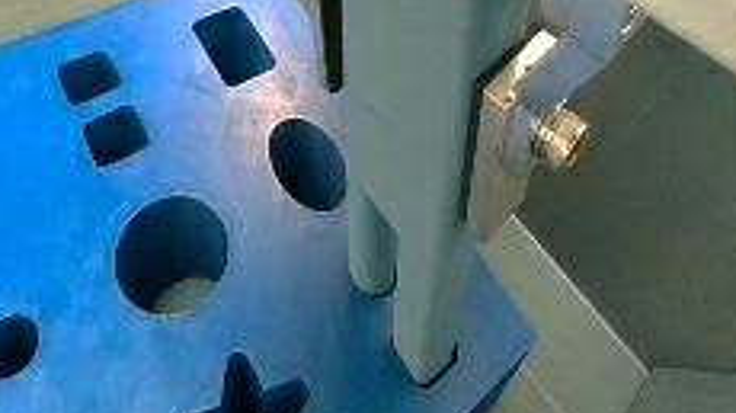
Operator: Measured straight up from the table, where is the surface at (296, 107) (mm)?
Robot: It's 50 mm up.
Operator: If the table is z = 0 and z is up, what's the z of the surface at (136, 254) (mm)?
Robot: Its height is 36 mm.
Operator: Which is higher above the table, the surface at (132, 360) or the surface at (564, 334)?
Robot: It's the surface at (132, 360).
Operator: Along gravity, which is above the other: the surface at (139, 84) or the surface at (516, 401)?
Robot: The surface at (139, 84) is higher.
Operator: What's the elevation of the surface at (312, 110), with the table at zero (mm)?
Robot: It's 50 mm up.
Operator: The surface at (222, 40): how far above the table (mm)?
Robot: It's 36 mm up.
